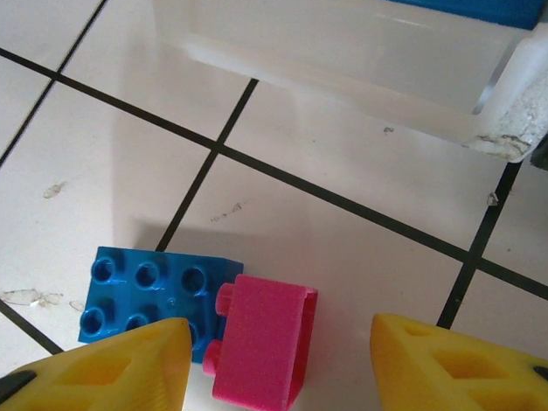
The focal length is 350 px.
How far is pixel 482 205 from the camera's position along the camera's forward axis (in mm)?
112

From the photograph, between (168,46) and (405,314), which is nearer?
(405,314)

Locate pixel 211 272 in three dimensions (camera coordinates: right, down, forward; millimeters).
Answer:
(-19, 20, 103)

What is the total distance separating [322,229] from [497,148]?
0.189ft

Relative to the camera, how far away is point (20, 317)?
140 mm

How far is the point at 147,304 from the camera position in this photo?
0.347ft

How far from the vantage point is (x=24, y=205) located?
0.154 metres

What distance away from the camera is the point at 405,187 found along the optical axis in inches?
4.68

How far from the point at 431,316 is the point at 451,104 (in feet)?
0.209

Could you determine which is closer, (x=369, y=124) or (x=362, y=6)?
(x=362, y=6)

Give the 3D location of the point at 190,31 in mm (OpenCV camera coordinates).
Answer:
(-28, -57, 113)

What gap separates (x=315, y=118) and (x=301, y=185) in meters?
0.027

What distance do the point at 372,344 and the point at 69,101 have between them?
0.551ft

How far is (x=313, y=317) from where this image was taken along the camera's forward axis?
114 millimetres

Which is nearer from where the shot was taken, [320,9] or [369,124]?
[320,9]

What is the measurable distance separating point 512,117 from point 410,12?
1.38 inches

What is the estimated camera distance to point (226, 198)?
0.133 meters

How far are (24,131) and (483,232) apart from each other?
0.202 metres

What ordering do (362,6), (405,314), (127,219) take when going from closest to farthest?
(362,6) → (405,314) → (127,219)

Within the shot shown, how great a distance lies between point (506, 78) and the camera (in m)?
0.079

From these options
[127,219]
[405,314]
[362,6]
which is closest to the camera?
[362,6]

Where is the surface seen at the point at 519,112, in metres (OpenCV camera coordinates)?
(0.057, -0.022, 0.080)

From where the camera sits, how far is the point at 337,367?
0.360ft
